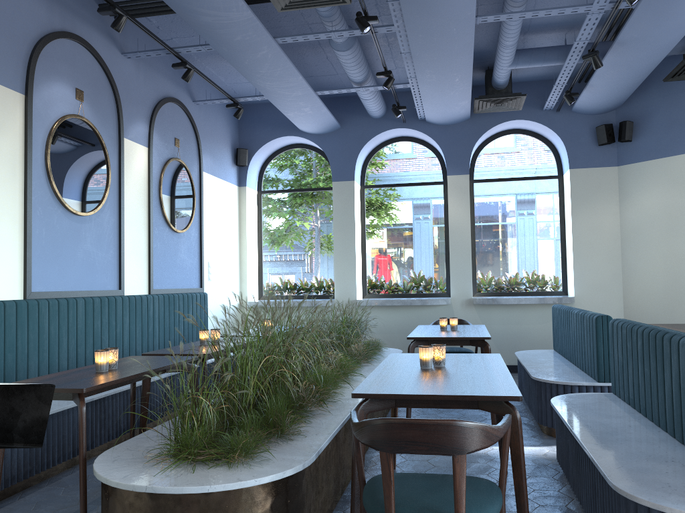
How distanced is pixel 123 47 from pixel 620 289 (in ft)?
21.3

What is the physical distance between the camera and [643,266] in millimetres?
7410

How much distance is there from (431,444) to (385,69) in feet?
16.5

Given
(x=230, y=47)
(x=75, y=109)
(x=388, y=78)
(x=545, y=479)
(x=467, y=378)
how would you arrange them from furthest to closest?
(x=388, y=78) > (x=230, y=47) > (x=75, y=109) > (x=545, y=479) > (x=467, y=378)

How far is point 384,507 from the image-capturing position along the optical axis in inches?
79.1

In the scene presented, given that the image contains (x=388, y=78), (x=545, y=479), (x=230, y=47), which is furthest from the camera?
(x=388, y=78)

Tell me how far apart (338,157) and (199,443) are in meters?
6.34

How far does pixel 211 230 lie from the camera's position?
7.72 metres

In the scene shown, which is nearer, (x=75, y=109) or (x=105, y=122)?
(x=75, y=109)

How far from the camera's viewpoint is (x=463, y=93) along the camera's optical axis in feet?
22.7

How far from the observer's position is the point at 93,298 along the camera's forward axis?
5.09 m

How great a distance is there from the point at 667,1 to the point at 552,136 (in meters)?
3.48

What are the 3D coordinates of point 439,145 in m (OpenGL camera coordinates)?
(1.34, 1.53, -8.18)

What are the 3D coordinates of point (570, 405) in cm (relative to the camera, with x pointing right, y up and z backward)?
(139, -91, -361)

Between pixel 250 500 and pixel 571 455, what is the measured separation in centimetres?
184

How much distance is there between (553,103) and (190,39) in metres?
4.52

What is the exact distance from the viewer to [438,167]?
28.4ft

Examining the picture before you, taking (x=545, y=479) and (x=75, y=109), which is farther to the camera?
(x=75, y=109)

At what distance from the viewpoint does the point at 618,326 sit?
3.77m

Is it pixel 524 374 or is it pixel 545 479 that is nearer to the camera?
pixel 545 479

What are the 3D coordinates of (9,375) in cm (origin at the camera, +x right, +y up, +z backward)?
(-231, -83, -411)

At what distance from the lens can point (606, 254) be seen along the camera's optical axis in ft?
25.2

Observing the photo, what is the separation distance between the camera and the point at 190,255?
7104 millimetres
